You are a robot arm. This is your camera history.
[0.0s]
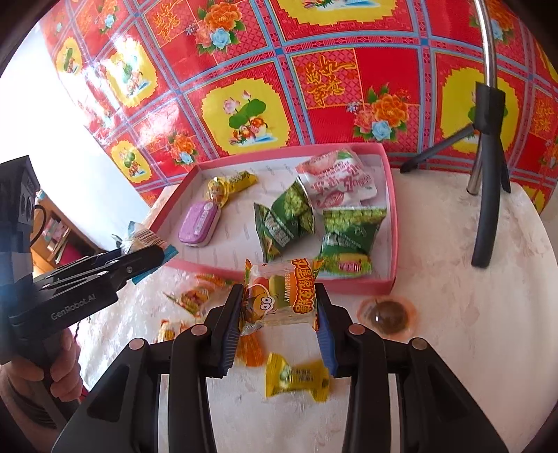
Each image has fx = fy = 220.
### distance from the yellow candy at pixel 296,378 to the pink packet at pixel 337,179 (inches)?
6.8 inches.

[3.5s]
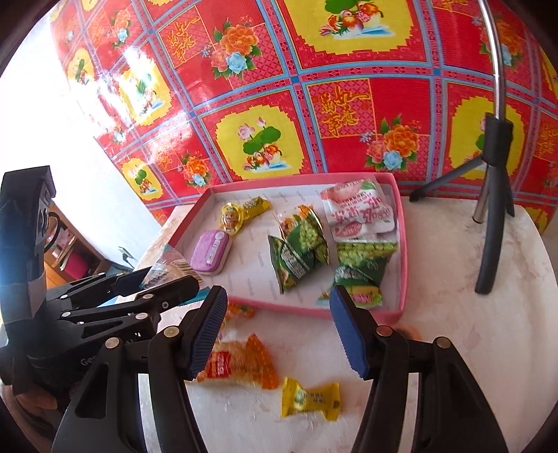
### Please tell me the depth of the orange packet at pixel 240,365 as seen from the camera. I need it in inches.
5.7 inches.

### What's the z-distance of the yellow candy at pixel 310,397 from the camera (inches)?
4.5 inches.

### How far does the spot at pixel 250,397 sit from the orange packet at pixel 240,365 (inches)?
1.3 inches.

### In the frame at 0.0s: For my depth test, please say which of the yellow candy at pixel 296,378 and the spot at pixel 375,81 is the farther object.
The spot at pixel 375,81.

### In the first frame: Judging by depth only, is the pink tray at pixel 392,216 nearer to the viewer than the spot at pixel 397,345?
No.

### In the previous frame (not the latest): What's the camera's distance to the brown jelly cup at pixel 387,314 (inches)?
5.0 inches.

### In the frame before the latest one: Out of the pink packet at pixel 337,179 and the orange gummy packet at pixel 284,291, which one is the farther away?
The pink packet.

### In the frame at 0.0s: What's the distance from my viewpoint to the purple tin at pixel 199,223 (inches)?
9.3 inches.

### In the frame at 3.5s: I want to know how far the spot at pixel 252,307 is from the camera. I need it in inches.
7.7 inches.

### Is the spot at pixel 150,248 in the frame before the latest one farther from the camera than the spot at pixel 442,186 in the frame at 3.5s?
No.

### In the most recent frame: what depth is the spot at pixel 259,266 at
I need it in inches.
9.2 inches.

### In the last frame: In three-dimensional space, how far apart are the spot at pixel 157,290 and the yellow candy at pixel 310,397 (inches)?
5.1 inches.

